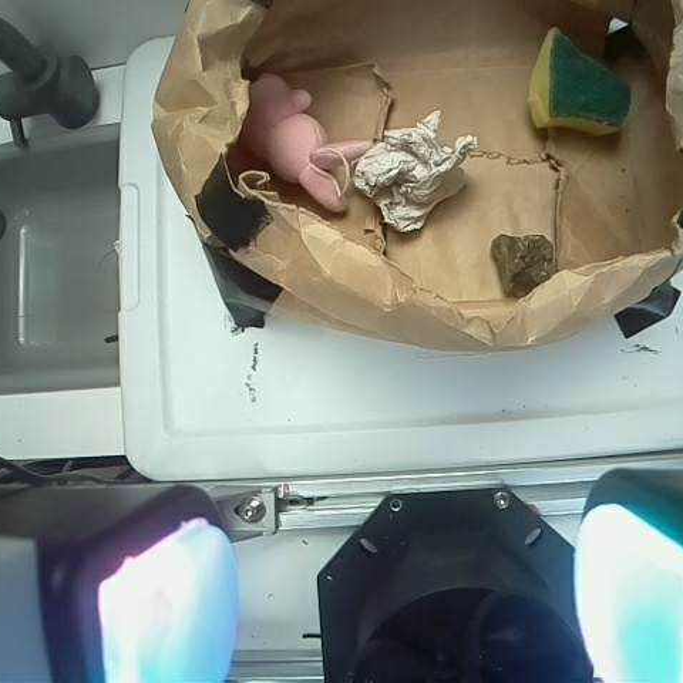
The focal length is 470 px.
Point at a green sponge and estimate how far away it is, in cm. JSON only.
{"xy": [578, 83], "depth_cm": 25.4}
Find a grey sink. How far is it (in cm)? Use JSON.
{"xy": [36, 278], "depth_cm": 39.0}
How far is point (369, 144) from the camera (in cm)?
25.5
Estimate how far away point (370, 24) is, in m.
0.29
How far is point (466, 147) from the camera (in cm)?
24.1
